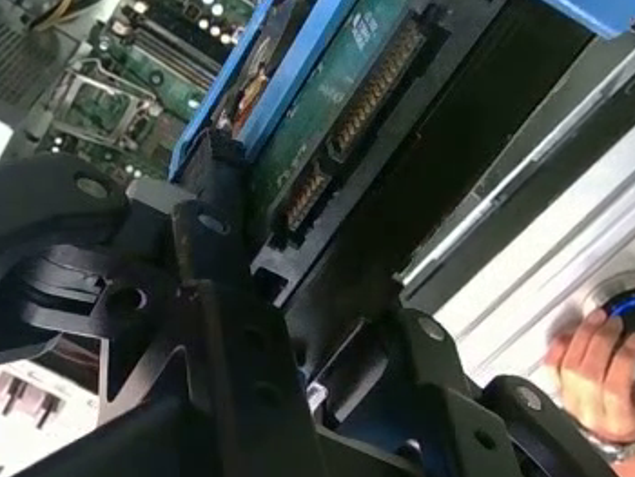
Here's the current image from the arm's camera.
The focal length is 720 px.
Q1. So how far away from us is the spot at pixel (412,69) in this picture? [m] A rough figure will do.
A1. Approx. 0.12 metres.

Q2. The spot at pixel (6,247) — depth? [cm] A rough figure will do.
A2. Approx. 9 centimetres.

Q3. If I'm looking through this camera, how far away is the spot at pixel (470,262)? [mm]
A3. Approx. 415 millimetres.

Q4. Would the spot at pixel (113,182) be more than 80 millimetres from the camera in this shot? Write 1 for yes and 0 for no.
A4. 1

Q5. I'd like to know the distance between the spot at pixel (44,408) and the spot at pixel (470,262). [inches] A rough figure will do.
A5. Approx. 19 inches.

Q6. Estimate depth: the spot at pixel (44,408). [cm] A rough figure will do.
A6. Approx. 69 centimetres.

